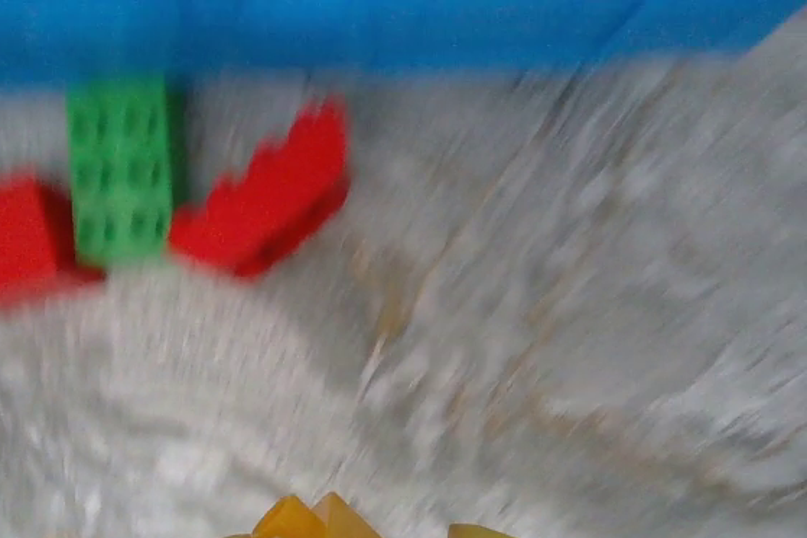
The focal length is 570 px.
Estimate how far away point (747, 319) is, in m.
0.185
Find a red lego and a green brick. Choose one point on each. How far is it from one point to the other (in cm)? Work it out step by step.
Red lego: pixel (260, 217), depth ~ 15.9 cm
Green brick: pixel (124, 123), depth ~ 17.3 cm
Offset in the image plane ~ 5.5 cm
Depth offset = 17.3 - 15.9 = 1.4 cm
Distance = sqrt(offset in the image plane**2 + depth offset**2) = sqrt(5.5**2 + 1.4**2) = 5.7 cm
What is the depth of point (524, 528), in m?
0.186
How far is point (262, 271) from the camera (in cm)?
18.8
